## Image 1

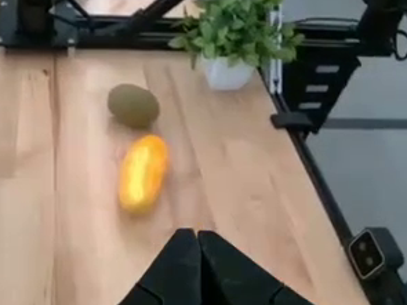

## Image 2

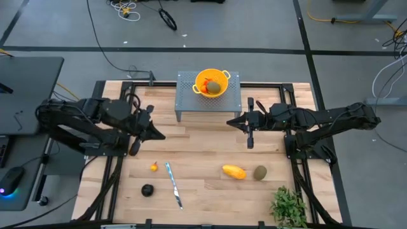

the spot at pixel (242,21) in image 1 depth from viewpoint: 0.608m.
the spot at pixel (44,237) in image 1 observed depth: 0.462m.
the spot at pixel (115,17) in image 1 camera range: 0.754m.
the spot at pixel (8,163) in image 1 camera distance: 0.521m.
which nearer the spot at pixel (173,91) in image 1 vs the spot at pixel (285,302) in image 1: The spot at pixel (285,302) in image 1.
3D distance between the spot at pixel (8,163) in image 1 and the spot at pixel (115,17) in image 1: 0.346m.
